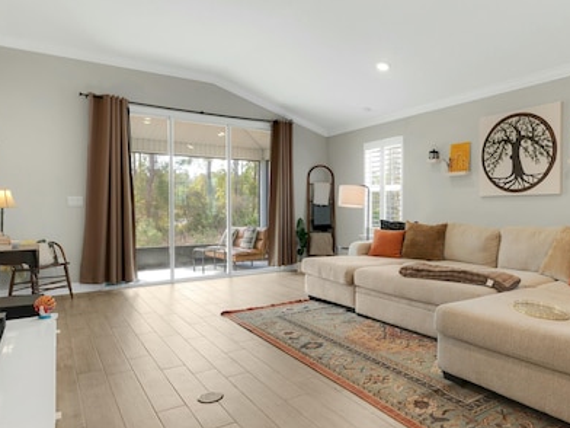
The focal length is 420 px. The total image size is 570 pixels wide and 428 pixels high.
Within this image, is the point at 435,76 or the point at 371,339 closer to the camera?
the point at 371,339

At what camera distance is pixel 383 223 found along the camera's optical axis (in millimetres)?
5032

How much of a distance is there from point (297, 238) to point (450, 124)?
3.10 meters

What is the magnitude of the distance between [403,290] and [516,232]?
142 cm

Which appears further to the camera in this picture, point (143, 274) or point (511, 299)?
point (143, 274)

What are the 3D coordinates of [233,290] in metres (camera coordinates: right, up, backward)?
(-0.62, -0.98, -5.39)

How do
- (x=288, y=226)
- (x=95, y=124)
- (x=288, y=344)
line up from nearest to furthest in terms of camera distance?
1. (x=288, y=344)
2. (x=95, y=124)
3. (x=288, y=226)

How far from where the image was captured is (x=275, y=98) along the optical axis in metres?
6.38

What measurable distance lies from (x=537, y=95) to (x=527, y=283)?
2052 mm

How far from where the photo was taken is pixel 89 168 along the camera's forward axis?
5415 millimetres

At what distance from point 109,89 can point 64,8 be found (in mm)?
1293

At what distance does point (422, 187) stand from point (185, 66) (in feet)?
11.6

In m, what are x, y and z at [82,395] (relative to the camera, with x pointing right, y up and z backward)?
(-1.13, -1.03, -2.48)

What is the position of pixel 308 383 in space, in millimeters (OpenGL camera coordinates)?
(156, -1024, -2477)

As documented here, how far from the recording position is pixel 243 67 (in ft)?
18.2

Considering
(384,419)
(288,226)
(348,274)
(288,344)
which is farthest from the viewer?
(288,226)

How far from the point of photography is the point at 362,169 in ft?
20.9

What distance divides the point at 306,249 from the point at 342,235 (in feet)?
2.16

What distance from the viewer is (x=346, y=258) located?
4.54 metres

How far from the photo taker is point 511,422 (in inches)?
74.4

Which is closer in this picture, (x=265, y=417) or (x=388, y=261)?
(x=265, y=417)

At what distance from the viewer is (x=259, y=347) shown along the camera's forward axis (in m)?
3.16

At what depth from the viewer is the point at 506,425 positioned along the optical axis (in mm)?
1866
